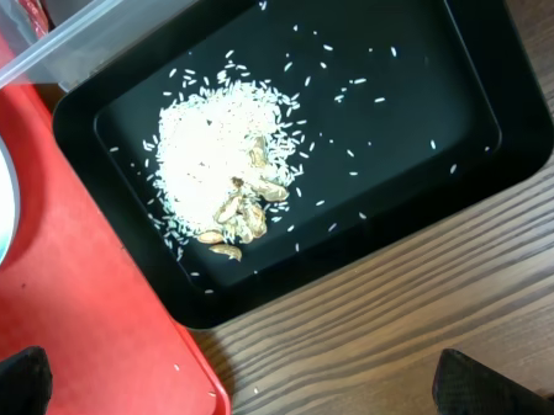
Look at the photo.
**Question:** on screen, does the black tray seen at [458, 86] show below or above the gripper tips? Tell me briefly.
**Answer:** In the image, the black tray seen at [458, 86] is above the gripper tips.

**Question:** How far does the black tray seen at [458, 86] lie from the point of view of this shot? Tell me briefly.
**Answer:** Close to 0.261m.

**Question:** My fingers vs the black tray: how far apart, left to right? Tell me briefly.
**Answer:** Something like 0.141m right.

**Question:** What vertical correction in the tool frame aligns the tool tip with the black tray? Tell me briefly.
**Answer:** A correction of 0.043m up.

